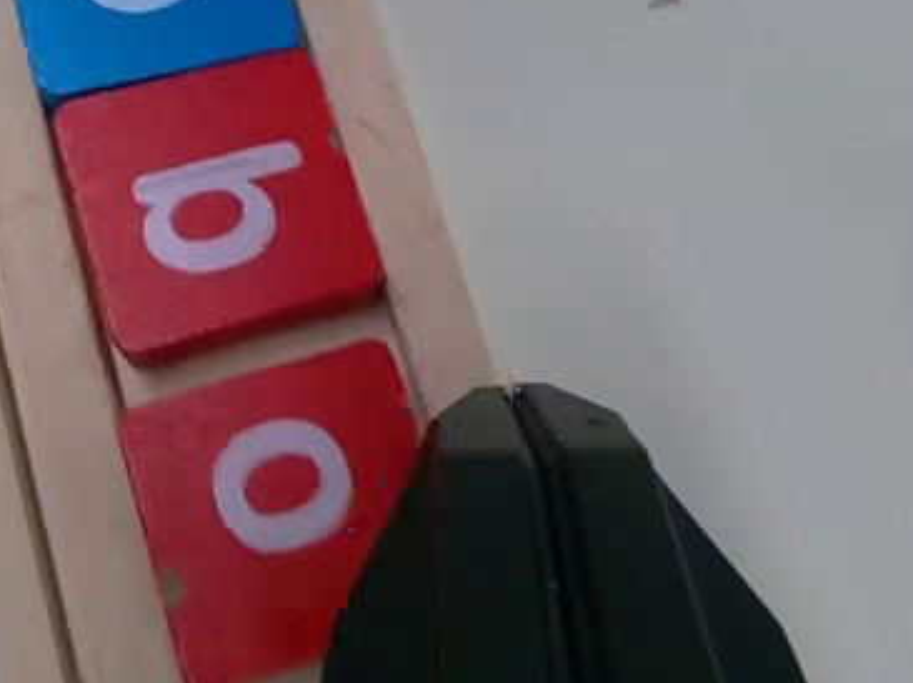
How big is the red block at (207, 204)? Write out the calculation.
True size ≈ 3.0 cm
Edge pixels: (83, 239), (346, 165)
Apparent size = √((346 − 83)² + (239 − 165)²) = 273 px
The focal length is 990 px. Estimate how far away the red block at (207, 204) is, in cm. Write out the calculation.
Depth = focal length × true size ÷ apparent size = 990 × 3.0 ÷ 273 = 10.9 cm
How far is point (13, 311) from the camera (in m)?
0.104
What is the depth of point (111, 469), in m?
0.099
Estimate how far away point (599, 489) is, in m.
0.075
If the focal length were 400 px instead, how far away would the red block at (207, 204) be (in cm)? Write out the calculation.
Depth = focal length × true size ÷ apparent size = 400 × 3.0 ÷ 273 = 4.4 cm
